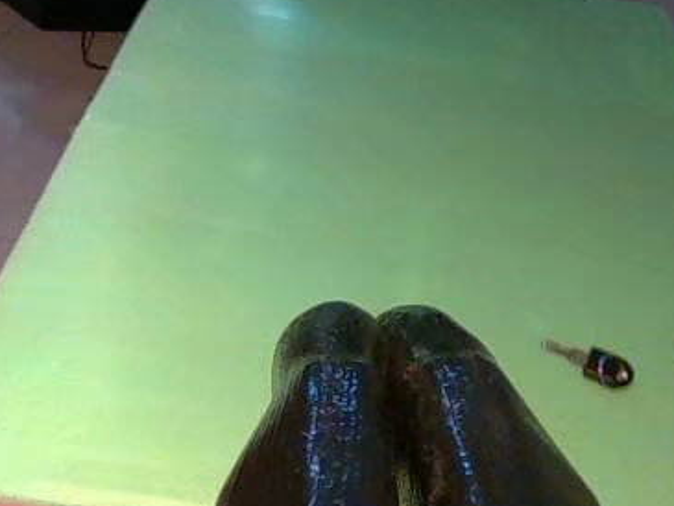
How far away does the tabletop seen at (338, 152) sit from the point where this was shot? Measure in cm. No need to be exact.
44 centimetres
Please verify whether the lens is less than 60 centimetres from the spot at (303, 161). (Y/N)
Y
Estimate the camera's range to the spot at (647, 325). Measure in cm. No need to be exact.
37 centimetres
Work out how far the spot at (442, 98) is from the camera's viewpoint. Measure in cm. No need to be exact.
51 centimetres
